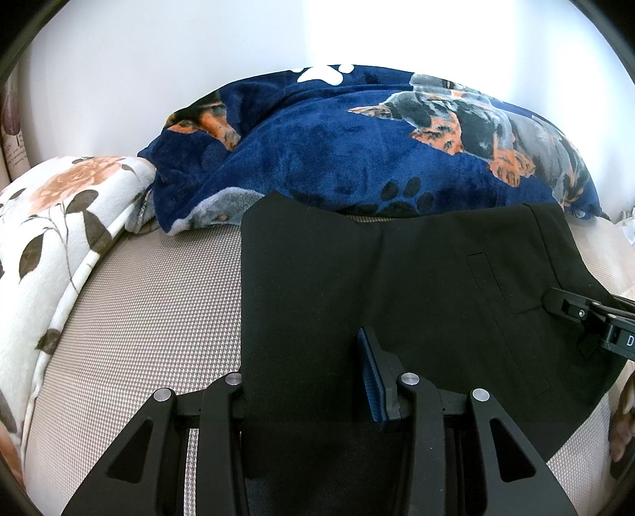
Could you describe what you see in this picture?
Black gripper jaws are at a piece of black fabric lying on a beige woven surface, with a blue animal-print blanket behind it and a floral cloth on the left.

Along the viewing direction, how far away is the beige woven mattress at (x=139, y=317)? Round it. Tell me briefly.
16 centimeters or so.

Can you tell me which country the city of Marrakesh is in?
Marrakesh is in Morocco.

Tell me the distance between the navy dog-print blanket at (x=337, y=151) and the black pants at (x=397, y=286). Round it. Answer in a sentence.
It's about 13 centimeters.

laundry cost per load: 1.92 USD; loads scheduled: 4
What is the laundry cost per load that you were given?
The laundry cost per load is 1.92 USD.

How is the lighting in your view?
Bright, with glare at the top

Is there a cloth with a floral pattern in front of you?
Yes, a white cloth with flowers and leaves is on the left.

